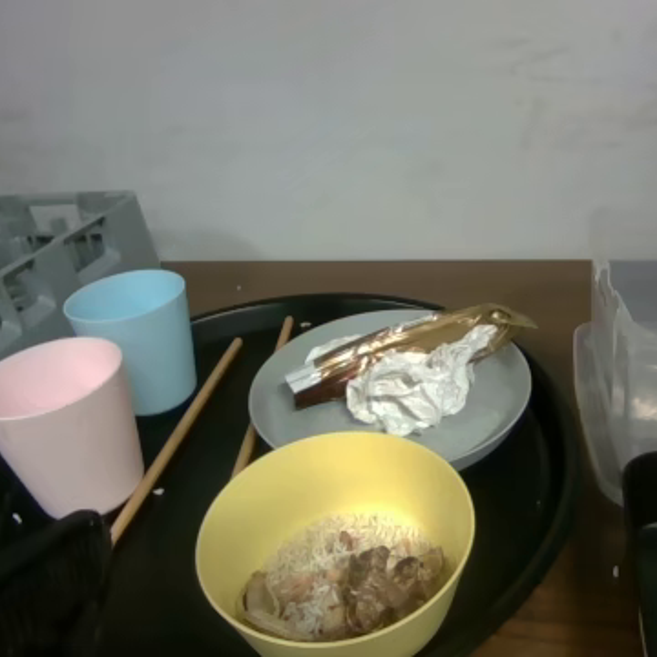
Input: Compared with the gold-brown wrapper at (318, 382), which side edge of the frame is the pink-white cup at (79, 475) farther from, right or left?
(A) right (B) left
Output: (A) right
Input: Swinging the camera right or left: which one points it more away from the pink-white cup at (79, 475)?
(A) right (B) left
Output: (A) right
